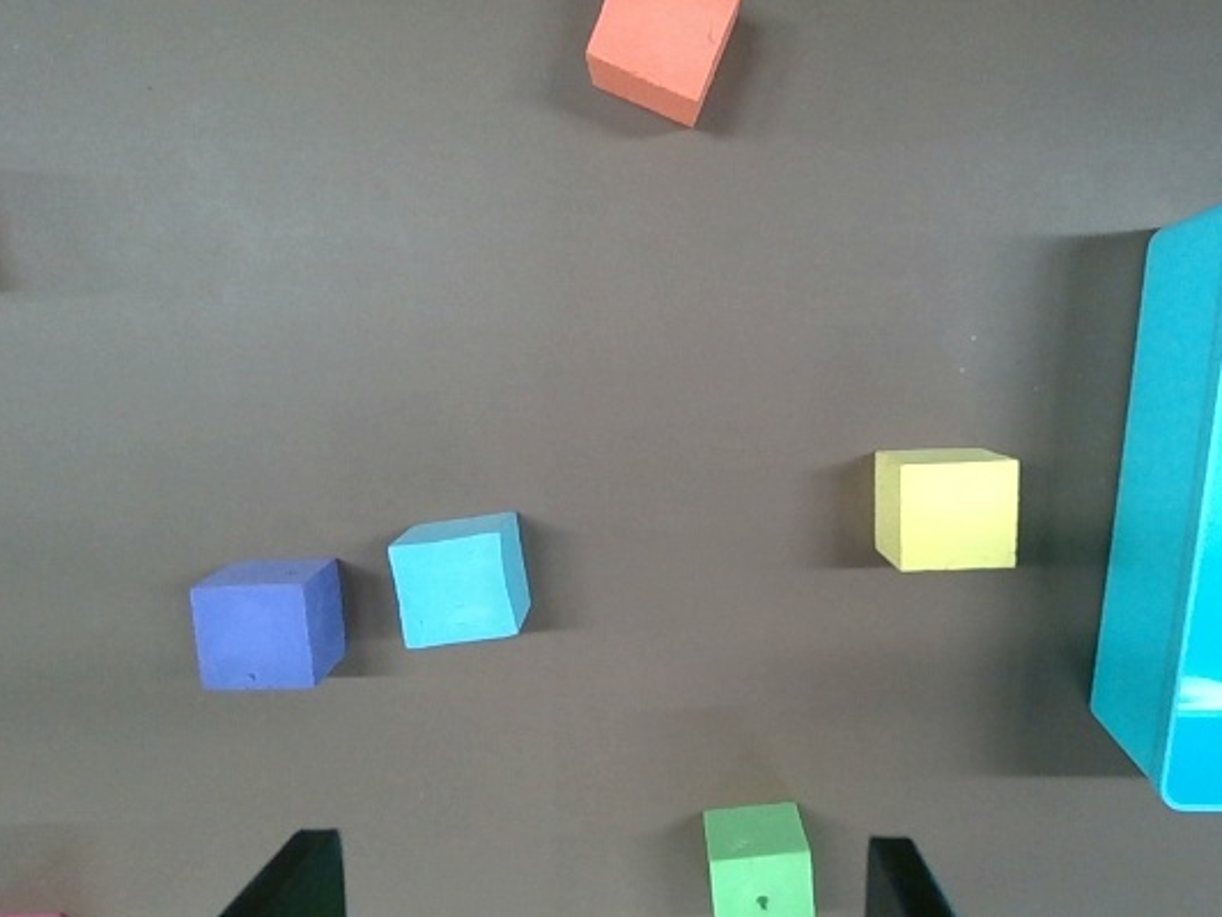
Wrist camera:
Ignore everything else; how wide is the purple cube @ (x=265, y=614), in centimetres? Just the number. 8
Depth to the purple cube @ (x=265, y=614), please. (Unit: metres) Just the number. 0.48
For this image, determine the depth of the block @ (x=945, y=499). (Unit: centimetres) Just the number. 47
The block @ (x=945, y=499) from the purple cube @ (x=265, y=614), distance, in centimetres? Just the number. 37
